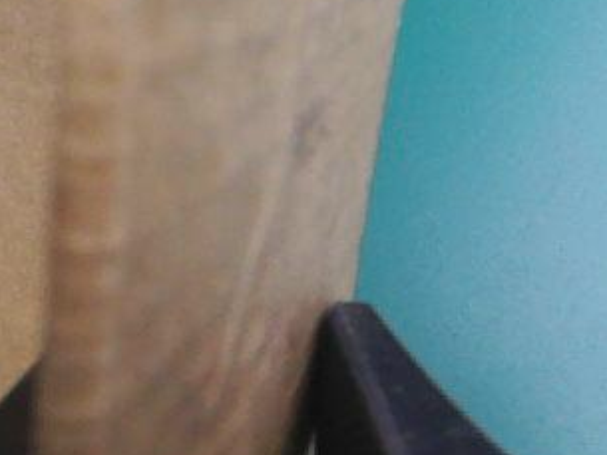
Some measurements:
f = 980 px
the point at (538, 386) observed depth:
37cm
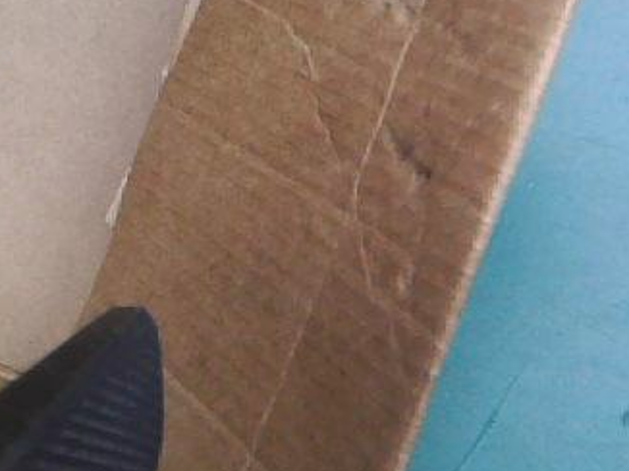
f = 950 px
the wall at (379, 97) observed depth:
17cm
